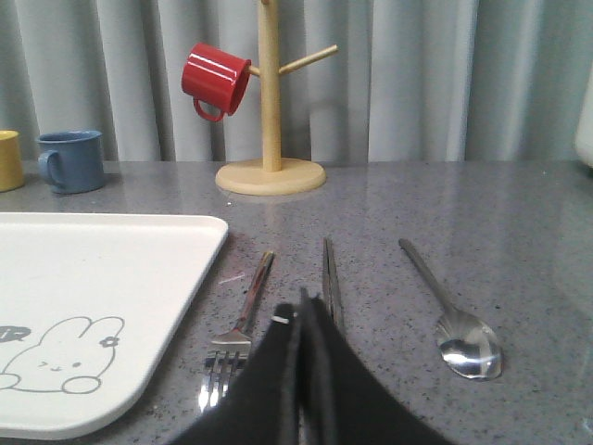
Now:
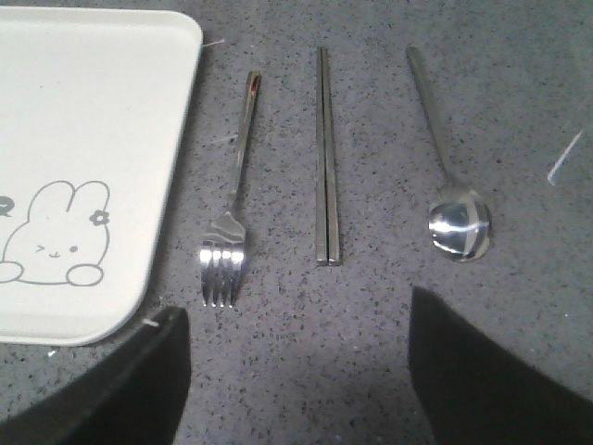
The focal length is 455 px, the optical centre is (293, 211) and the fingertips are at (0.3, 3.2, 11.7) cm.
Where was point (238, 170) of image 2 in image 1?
[249, 303]
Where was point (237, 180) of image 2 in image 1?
[247, 310]
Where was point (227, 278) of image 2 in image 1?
[229, 382]
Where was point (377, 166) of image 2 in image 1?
[381, 309]
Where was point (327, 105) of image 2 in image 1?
[332, 270]
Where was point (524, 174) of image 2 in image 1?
[525, 316]
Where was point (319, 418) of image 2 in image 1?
out of view
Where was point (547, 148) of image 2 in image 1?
[541, 299]
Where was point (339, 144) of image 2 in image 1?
[344, 294]
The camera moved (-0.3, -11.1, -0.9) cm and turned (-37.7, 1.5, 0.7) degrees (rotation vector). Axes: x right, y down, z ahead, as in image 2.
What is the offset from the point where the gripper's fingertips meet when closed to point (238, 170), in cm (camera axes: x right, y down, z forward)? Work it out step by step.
Match in image 1: (249, 303)
Lens distortion: small
Corrected for the turn = (249, 303) rotated by (37.7, -1.5, -0.7) degrees = (231, -13)
Parallax in y = -13 - 170 = -183 px
Pixels from centre = -13 - 211 = -224 px
Depth = (focal length · move down - pixels from centre · move ahead) / parallax = (455 · (-11.1) - (-224) · (-0.9)) / (-183) = (-5050.5 - 201.6) / (-183) = -5252.1 / (-183) = 28.7 cm
Right of the camera = (x - centre x) · depth / focal length = (238 - 293) · 28.7 / 455 = -3.5 cm
Down from the camera = (y - centre y) · depth / focal length = (170 - 211) · 28.7 / 455 = -2.6 cm
Offset = (right, down, depth) - fingertips = (-3.5, -2.6, 28.7) - (0.3, 3.2, 11.7) = (-3.8, -5.8, 17.0) cm
Is that point where the fingertips would close? no
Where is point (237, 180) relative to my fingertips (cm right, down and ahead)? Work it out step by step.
Match in image 1: (247, 310)
Lens distortion: small
Corrected for the turn = (247, 310) rotated by (37.7, -1.5, -0.7) degrees = (230, -5)
Parallax in y = -5 - 180 = -185 px
Pixels from centre = -5 - 211 = -216 px
Depth = (focal length · move down - pixels from centre · move ahead) / parallax = (455 · (-11.1) - (-216) · (-0.9)) / (-185) = (-5050.5 - 194.4) / (-185) = -5244.9 / (-185) = 28.4 cm
Right of the camera = (x - centre x) · depth / focal length = (237 - 293) · 28.4 / 455 = -3.5 cm
Down from the camera = (y - centre y) · depth / focal length = (180 - 211) · 28.4 / 455 = -1.9 cm
Offset = (right, down, depth) - fingertips = (-3.5, -1.9, 28.4) - (0.3, 3.2, 11.7) = (-3.8, -5.1, 16.7) cm
Is that point where the fingertips would close? no
